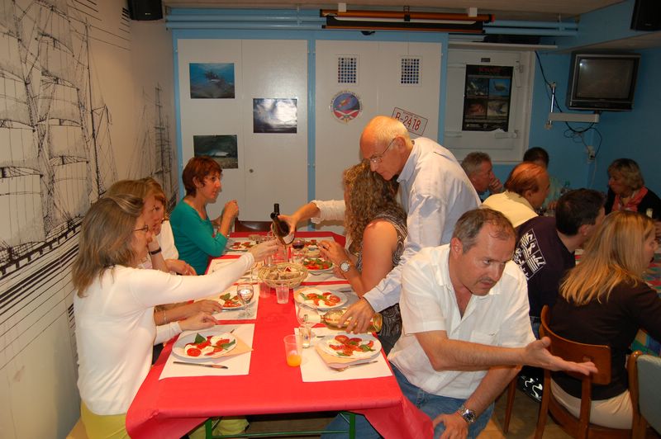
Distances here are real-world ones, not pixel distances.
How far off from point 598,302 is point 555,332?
27 cm

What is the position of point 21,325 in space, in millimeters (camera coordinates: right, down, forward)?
(-1303, 447, 1957)

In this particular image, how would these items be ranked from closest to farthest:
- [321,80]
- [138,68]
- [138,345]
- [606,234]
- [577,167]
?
[138,345] → [606,234] → [138,68] → [321,80] → [577,167]

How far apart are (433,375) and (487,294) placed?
45 centimetres

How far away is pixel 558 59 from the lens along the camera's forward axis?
584 cm

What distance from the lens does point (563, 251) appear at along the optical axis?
2730 millimetres

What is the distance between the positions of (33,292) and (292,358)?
1216 mm

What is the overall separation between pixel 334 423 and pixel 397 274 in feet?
2.44

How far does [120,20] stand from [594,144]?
224 inches

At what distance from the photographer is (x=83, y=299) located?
181 cm

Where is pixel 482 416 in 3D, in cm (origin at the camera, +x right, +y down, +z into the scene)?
(67, 86, 203)

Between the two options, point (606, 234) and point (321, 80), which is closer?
point (606, 234)

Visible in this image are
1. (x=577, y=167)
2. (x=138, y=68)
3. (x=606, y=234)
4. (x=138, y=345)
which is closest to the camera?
(x=138, y=345)

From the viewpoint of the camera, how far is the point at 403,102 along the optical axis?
5.25 m

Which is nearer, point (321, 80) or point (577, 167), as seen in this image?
point (321, 80)

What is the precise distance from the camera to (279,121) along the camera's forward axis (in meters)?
5.19

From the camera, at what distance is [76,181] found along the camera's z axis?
2.54m

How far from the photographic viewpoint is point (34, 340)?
81.4 inches

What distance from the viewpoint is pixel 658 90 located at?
5223 mm

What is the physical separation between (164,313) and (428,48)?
4.18m

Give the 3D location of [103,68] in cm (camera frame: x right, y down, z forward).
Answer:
(-148, -99, 304)

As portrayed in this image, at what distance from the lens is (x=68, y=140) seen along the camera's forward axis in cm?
246

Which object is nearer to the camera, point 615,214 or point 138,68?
point 615,214
